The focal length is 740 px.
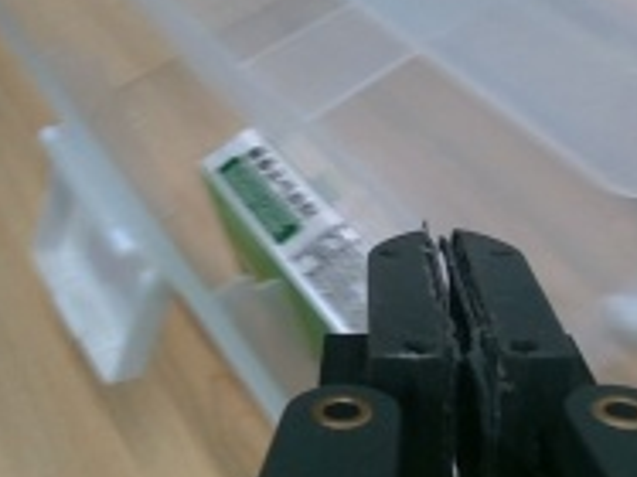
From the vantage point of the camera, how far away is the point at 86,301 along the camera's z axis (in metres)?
0.253

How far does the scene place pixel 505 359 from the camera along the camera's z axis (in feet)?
0.252

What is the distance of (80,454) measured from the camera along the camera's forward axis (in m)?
0.280

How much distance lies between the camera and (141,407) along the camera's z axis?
0.943ft

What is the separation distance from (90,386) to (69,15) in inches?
9.47

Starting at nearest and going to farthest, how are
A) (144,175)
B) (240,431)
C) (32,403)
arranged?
(240,431)
(32,403)
(144,175)

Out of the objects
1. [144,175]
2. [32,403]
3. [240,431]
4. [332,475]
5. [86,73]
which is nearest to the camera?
[332,475]

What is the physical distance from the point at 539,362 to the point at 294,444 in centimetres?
2.7

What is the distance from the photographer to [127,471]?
0.894 feet

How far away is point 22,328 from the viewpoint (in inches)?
12.52

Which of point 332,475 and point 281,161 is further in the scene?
point 281,161

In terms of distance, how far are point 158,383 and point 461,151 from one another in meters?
0.164

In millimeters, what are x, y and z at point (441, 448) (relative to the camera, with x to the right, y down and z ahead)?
(13, 23, 79)

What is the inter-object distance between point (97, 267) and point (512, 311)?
18.9cm

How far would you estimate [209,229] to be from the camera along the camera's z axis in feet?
1.081

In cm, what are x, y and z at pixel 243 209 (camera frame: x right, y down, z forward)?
(-2.1, -0.8, 21.1)

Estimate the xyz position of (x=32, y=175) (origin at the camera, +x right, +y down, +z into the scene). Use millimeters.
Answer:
(-137, -30, 370)

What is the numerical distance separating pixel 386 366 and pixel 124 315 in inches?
6.57

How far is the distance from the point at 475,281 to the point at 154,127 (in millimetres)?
302

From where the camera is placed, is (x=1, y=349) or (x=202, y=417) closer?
(x=202, y=417)

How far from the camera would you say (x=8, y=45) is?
0.433 meters

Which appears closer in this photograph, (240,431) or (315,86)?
(240,431)

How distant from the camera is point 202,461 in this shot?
0.887 ft
